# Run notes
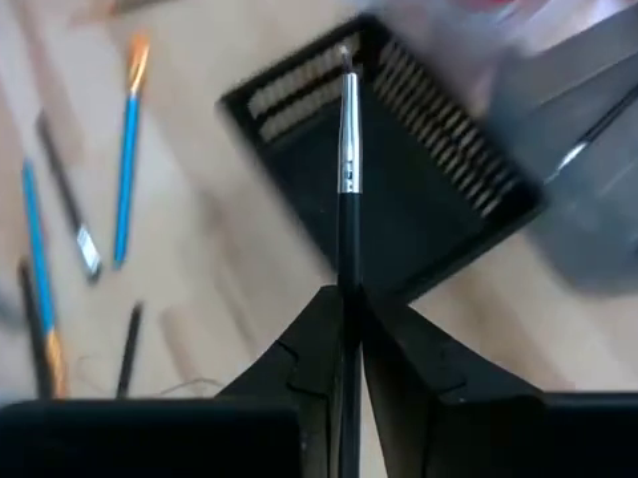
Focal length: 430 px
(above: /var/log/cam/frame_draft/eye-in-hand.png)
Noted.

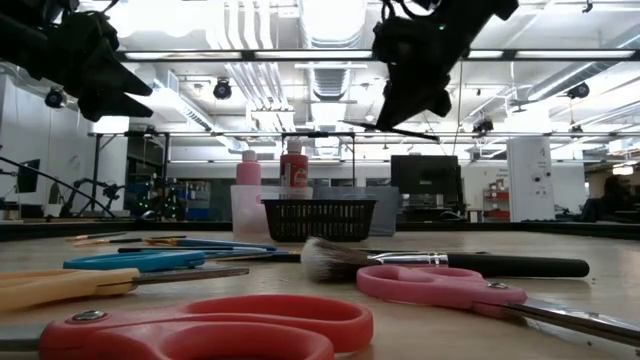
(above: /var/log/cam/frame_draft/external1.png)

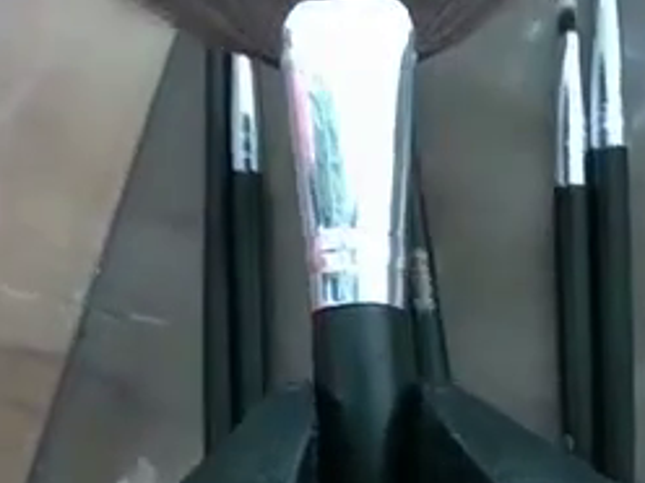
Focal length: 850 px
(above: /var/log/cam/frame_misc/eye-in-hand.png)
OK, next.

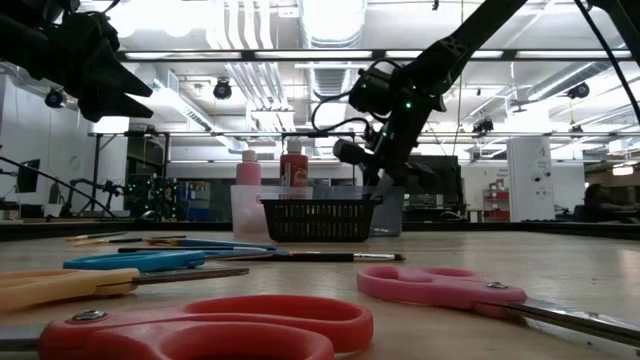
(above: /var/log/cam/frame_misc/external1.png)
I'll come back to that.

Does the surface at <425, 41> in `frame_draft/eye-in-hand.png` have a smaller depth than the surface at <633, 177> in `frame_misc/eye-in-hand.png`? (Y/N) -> N
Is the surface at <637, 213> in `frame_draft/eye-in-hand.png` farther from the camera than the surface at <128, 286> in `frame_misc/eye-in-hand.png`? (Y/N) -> Y
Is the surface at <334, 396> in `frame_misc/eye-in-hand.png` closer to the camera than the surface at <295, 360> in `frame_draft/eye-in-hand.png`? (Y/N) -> N
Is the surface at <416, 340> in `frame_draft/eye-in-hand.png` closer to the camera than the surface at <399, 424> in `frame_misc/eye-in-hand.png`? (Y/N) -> Y
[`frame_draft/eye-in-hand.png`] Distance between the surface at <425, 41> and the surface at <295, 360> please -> 227 millimetres
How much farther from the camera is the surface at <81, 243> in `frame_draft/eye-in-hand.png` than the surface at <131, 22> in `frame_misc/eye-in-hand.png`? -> 93 millimetres
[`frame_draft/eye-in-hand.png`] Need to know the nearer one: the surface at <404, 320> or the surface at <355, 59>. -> the surface at <404, 320>
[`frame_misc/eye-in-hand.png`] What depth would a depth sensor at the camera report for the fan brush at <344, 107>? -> 115 millimetres
